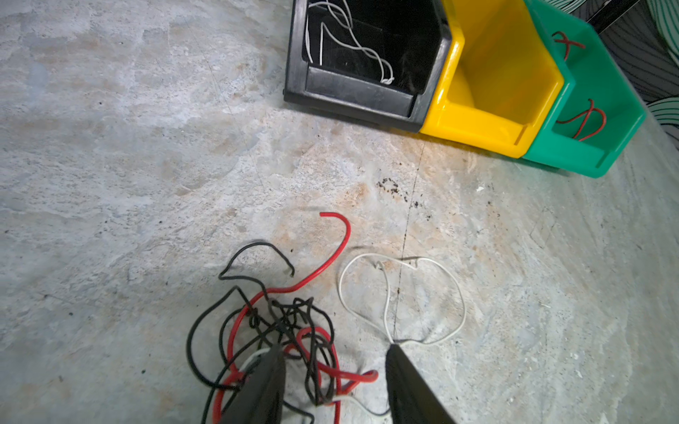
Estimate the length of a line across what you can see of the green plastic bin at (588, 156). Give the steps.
Real span ≈ 18.1 cm
Edges: (583, 174), (585, 22)
Apparent span = √((585 − 583)² + (174 − 22)²) = 152 px
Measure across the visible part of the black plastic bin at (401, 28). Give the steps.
Real span ≈ 12.0 cm
Edges: (288, 51), (442, 67)
Apparent span = √((442 − 288)² + (67 − 51)²) = 155 px
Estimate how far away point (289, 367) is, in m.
0.143
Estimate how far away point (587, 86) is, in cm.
28.6
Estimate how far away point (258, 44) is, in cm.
23.1
